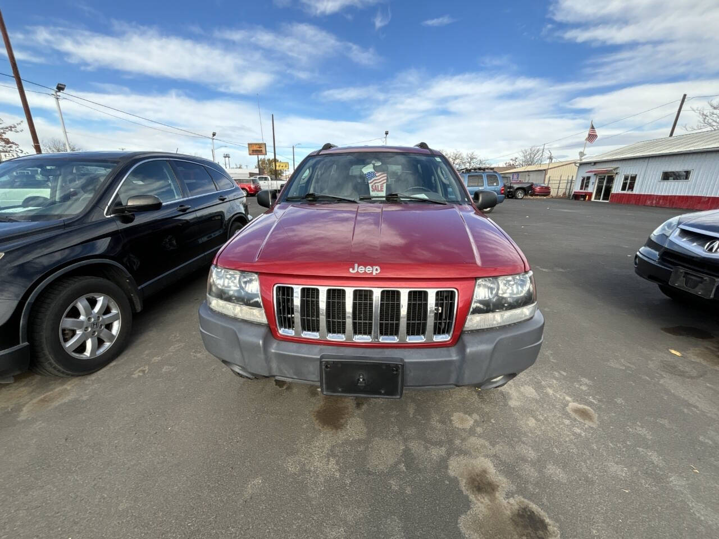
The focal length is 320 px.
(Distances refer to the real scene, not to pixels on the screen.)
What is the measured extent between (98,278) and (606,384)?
4046mm

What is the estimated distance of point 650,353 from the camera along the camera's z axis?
9.34 feet

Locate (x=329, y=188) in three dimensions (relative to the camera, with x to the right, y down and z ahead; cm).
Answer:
(-27, -72, 283)

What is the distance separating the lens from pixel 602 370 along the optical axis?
2576 mm

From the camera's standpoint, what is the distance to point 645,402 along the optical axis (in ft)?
7.20

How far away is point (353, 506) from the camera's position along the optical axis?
4.93 ft

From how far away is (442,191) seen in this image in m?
2.77

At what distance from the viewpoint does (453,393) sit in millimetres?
2275

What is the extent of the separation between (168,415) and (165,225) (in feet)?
6.78

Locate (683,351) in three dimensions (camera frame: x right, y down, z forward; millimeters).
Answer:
(2976, 751, 2898)

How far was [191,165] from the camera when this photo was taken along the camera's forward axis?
166 inches

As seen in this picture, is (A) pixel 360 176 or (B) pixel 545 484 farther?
(A) pixel 360 176

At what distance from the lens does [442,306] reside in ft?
5.25

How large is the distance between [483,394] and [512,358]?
0.80 m

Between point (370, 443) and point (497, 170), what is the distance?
84.6 meters

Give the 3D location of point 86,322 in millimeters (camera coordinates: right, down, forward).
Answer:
(-2112, 411, 2443)

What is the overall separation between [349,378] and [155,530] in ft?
3.46

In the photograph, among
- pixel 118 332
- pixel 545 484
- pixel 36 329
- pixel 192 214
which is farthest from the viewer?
pixel 192 214

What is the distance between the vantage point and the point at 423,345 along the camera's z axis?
1624mm

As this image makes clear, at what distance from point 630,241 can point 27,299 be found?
11.1m

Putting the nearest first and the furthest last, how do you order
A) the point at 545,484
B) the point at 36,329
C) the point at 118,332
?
1. the point at 545,484
2. the point at 36,329
3. the point at 118,332

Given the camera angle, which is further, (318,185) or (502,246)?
(318,185)

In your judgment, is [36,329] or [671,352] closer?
[36,329]
